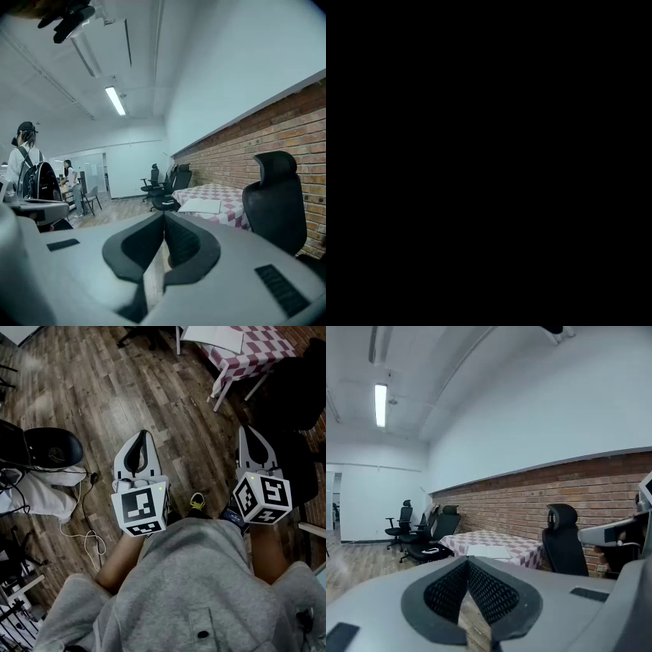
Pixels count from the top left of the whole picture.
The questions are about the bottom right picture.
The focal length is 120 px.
distance from the notebook near (x=487, y=551) to the point at (x=463, y=397) is roughly 8.7 feet
Seen from the camera, the point at (x=500, y=494) lies at a depth of 4.7 feet.
When the point at (x=463, y=397) and the notebook near (x=487, y=551) are compared by distance to the camera, the closer is the notebook near (x=487, y=551).
